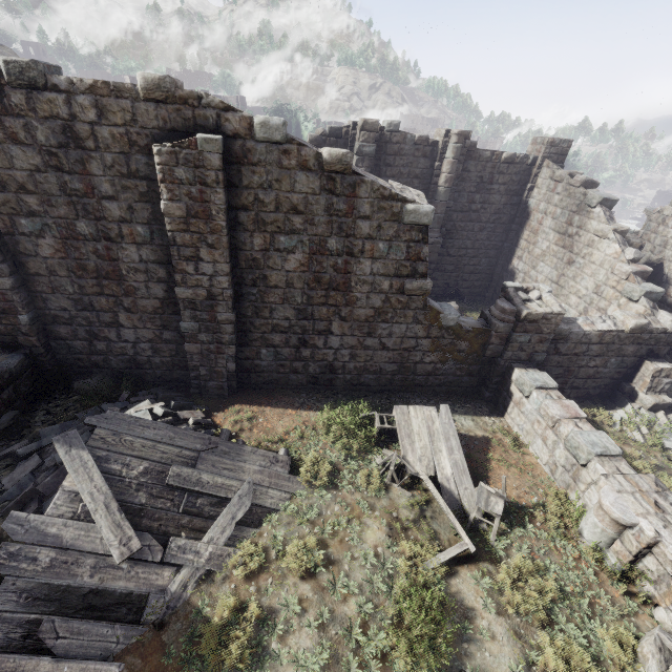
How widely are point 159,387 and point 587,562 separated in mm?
11148

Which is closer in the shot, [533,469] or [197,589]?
[197,589]

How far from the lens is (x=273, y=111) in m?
47.4

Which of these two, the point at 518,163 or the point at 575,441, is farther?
the point at 518,163

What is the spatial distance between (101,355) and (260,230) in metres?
5.97

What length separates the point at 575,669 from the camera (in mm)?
5270

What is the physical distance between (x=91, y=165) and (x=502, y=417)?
12574 mm

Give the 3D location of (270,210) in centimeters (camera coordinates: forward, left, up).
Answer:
(780, 152, 291)

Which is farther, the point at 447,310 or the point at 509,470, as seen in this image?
the point at 447,310

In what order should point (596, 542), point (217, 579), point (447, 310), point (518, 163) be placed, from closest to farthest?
1. point (217, 579)
2. point (596, 542)
3. point (447, 310)
4. point (518, 163)

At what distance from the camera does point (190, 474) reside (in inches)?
262

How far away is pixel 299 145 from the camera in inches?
282

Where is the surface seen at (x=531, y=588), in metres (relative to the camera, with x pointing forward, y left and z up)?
(6.24, -3.64, -4.69)

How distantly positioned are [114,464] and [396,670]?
5.79 metres

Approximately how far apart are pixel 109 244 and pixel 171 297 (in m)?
1.77

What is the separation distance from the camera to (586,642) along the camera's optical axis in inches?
221

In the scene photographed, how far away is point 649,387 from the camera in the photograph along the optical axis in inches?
437

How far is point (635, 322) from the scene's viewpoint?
10344 mm

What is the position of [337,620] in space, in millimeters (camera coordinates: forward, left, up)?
(5512, -26, -4659)

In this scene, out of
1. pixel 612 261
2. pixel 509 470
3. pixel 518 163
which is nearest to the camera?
pixel 509 470

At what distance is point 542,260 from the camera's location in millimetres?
15930

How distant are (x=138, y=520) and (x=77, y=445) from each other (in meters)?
1.78

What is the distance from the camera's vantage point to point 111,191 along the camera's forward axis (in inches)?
288
